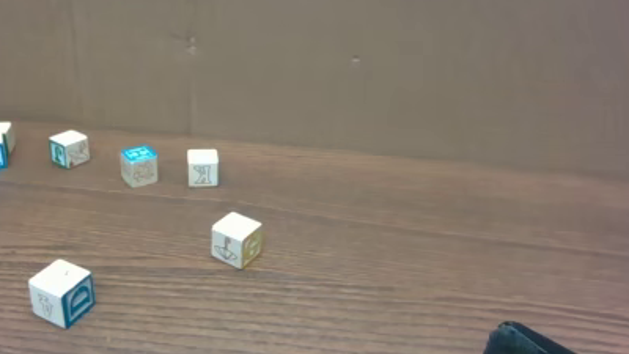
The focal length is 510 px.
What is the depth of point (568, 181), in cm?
56.6
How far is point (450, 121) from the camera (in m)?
0.592
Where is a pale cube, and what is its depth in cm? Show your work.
Pixel: (63, 298)
Edges: (35, 313), (90, 274)
Span in the image = √((90 - 35)² + (313 - 274)²) = 67 px
Actual span ≈ 4.7 cm
Distance from the camera = focal length · actual span / span in the image = 510 · 4.7 / 67 = 35.8 cm
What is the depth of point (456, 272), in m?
0.411
